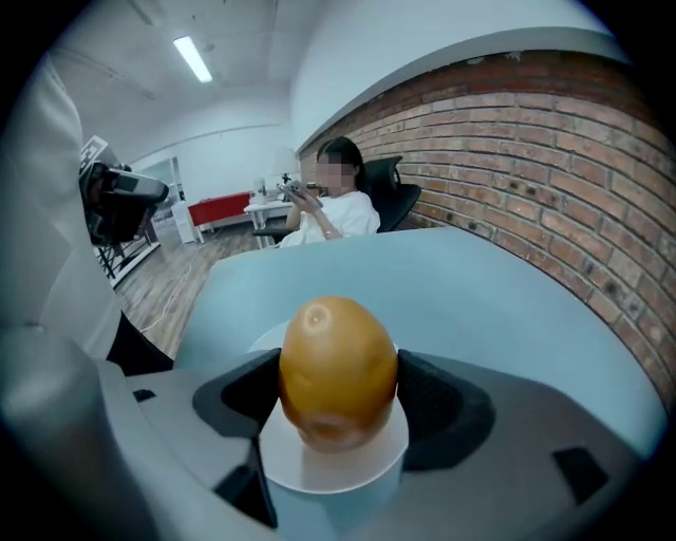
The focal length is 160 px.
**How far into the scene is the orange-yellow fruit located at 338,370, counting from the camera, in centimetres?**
~6.6 centimetres.

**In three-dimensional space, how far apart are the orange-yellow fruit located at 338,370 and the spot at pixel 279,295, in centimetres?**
~18.5 centimetres.

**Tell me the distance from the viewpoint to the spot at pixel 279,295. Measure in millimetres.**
~229 millimetres.

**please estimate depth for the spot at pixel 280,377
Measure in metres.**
~0.077 metres.

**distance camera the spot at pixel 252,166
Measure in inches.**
~101.8 inches.

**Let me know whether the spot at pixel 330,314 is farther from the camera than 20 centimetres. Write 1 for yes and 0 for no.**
0

